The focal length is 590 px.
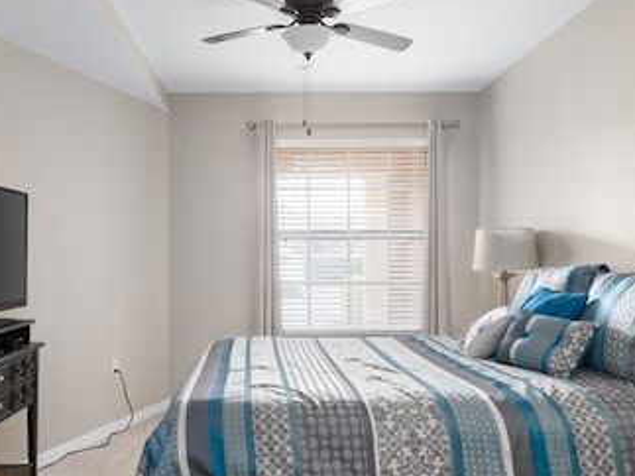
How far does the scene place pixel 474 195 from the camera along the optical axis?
5186 millimetres

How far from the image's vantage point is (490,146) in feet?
16.2

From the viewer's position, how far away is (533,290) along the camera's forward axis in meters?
3.18

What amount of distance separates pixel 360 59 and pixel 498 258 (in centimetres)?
168

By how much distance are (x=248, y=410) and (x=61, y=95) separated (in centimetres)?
274

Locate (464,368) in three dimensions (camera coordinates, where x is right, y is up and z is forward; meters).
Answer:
(0.62, -0.56, 2.55)

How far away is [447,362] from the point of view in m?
2.70

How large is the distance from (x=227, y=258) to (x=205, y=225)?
13.3 inches

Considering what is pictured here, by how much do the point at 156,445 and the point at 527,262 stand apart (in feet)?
9.17

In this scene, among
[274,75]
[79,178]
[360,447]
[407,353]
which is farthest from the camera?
[274,75]

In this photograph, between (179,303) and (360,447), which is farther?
(179,303)

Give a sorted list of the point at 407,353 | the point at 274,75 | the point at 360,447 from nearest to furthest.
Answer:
the point at 360,447 < the point at 407,353 < the point at 274,75

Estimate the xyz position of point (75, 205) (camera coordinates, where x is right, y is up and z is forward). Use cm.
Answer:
(-160, 21, 382)

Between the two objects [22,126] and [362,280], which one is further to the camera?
[362,280]

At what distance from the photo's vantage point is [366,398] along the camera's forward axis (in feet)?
6.46

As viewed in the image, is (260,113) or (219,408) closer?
(219,408)

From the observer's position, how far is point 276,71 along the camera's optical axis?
178 inches

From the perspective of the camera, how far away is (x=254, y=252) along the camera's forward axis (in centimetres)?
497

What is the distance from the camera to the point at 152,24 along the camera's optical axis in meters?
3.54

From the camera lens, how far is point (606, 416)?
1.94 meters

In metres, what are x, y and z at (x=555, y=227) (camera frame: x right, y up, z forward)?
(1.48, 0.06, 3.87)

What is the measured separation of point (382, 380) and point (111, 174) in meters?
2.80

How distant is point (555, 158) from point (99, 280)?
311 cm
